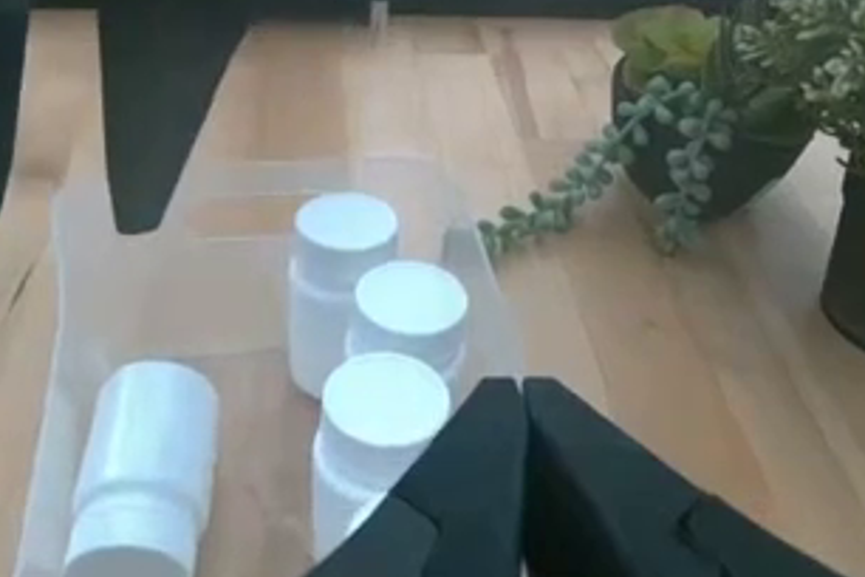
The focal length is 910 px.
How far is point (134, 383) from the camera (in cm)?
29.0
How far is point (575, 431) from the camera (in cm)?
9.0
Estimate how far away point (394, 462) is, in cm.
23.6
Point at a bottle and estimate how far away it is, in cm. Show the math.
Position in the image: (154, 436)
Endpoints: (79, 474), (211, 493)
Size in the image = √((211 − 79)² + (493 − 474)²) = 133 px
Actual size ≈ 3.8 cm
Depth = focal length × actual size / size in the image = 910 × 3.8 / 133 = 26.0 cm
